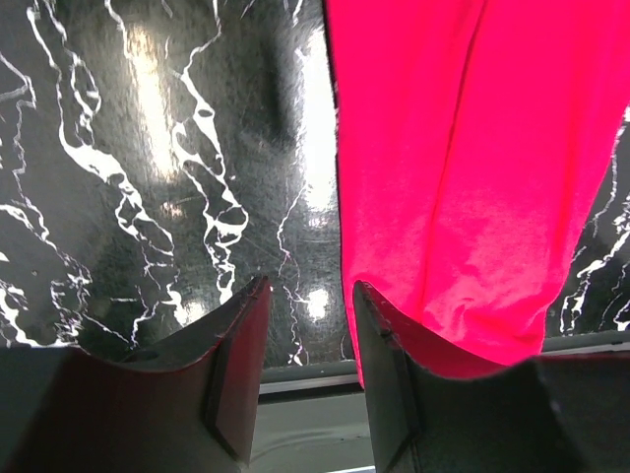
To get my fingers lined up with the red fabric at <482, 107>, which way and how far do I move sideways (centimetres)? Number only. Use signs: + is right. +9.2
Measured only along the gripper's pointing direction, how far away from the fingertips is the red fabric at <482, 107> (centimetres)? Number only. 10.9
